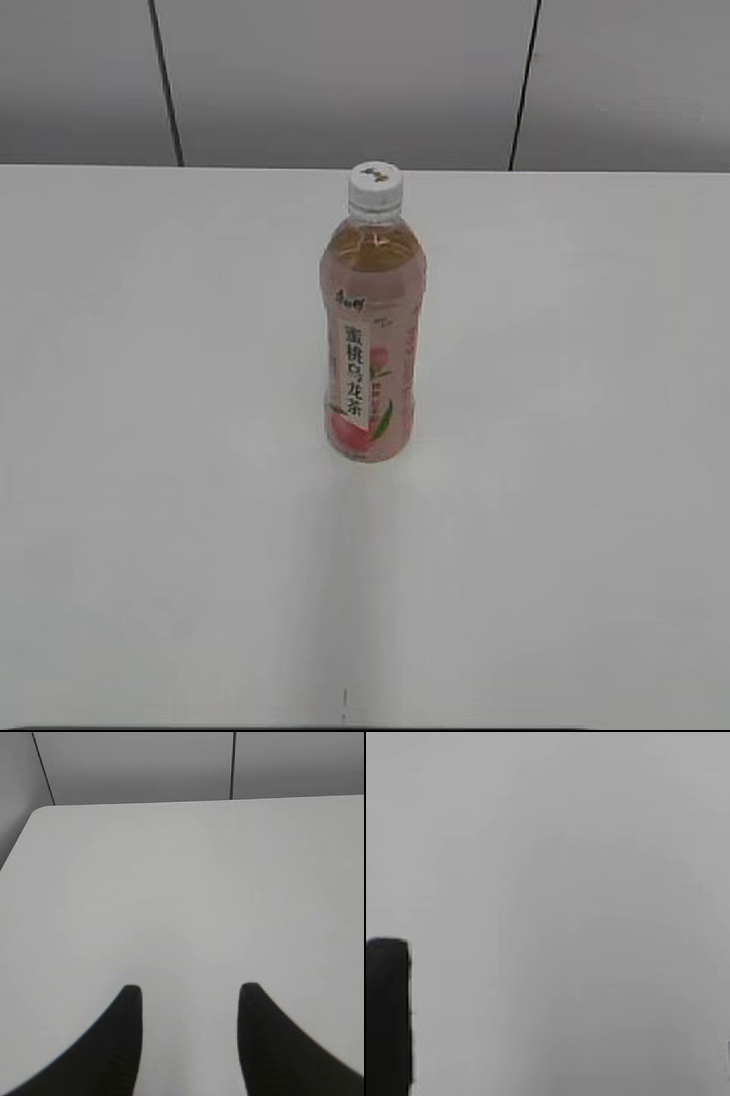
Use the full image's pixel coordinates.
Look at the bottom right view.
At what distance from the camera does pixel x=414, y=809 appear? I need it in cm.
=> Approx. 42.6 centimeters.
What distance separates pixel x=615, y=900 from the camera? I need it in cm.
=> Approx. 40.3 centimeters.
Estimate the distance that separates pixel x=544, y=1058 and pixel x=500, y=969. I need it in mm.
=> Approx. 45 millimeters.
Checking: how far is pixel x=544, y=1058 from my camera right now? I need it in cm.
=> Approx. 36.5 centimeters.
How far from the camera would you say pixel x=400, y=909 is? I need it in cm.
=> Approx. 39.8 centimeters.
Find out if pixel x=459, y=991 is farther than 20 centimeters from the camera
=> Yes.
